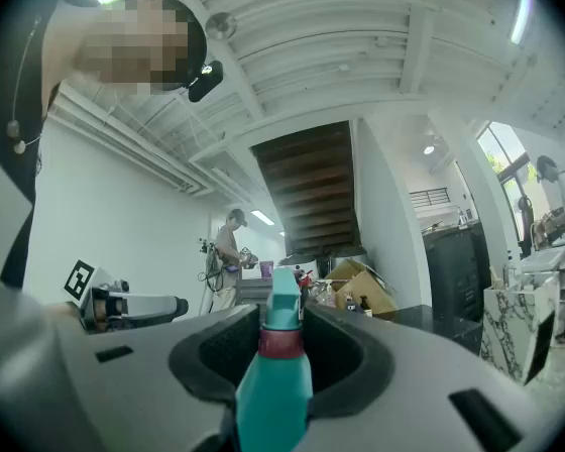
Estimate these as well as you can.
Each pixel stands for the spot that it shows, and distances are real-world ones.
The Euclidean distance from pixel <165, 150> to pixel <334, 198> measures 2.63 m.
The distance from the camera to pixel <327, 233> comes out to 2.74 m.
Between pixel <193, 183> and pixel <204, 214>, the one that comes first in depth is pixel <193, 183>.
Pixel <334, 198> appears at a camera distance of 2.38 m.
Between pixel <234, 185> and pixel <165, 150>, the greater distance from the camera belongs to pixel <234, 185>.
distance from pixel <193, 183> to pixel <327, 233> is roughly 2.42 m
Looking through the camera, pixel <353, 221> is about 2.44 m away.
